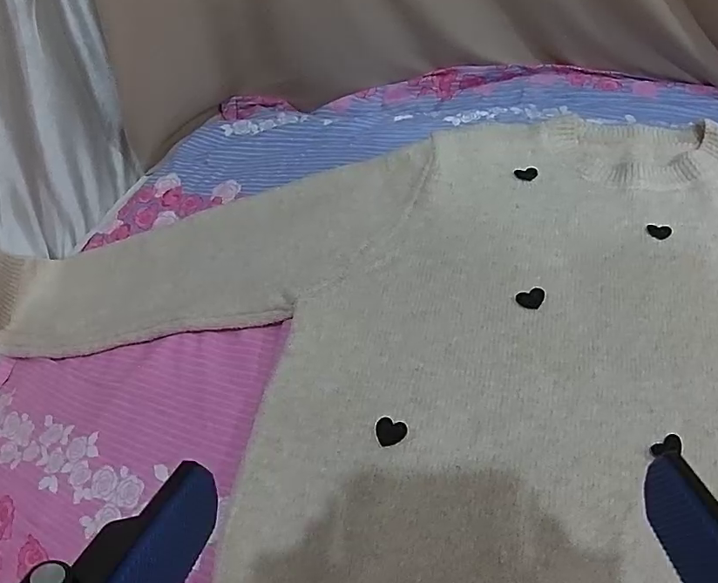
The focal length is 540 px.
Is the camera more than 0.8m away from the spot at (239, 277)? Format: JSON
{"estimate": false}
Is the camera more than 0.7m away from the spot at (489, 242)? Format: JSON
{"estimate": false}
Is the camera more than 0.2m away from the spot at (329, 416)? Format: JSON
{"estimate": true}
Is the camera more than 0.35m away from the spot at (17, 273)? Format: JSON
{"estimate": true}
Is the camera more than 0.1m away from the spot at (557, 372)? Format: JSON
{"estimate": true}
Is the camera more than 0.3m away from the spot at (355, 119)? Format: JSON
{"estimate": true}
